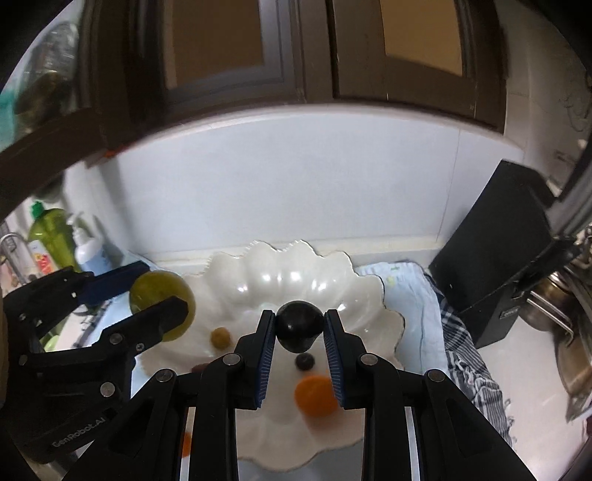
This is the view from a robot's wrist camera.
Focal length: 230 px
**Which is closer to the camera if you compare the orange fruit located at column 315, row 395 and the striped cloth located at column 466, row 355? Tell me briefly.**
Going with the orange fruit.

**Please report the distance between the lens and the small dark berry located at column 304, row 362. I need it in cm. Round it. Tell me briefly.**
Around 23 centimeters.

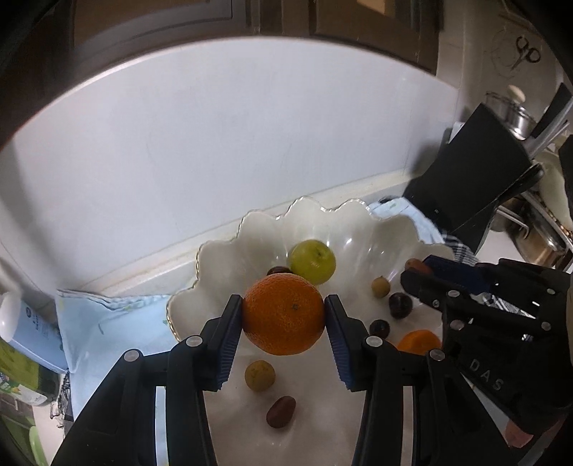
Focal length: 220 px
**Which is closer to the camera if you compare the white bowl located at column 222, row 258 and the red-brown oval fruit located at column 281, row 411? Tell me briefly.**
Going with the red-brown oval fruit.

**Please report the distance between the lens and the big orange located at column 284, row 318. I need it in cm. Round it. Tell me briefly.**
Around 10 centimeters.

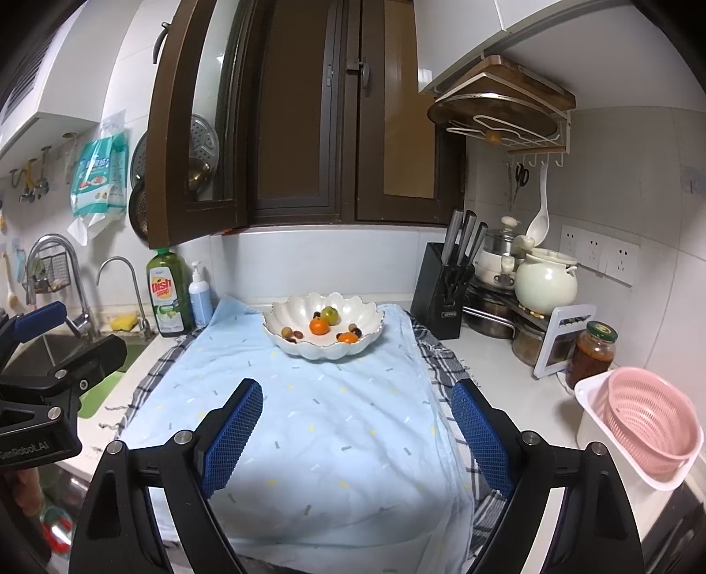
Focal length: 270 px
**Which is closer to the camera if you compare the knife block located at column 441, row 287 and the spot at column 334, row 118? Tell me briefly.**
Going with the knife block located at column 441, row 287.

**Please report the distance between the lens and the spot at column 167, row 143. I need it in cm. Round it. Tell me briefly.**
Around 32 centimeters.

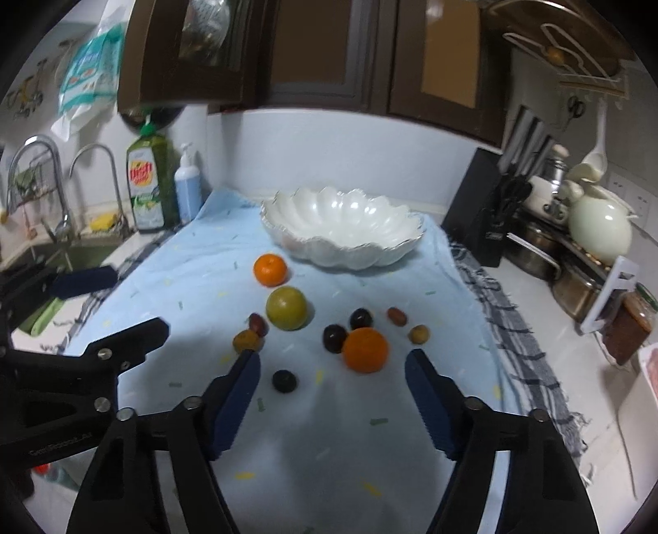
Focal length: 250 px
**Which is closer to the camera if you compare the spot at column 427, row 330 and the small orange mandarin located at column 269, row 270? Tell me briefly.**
Going with the spot at column 427, row 330.

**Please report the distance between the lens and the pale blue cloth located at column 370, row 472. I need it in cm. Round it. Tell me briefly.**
Around 15 centimeters.

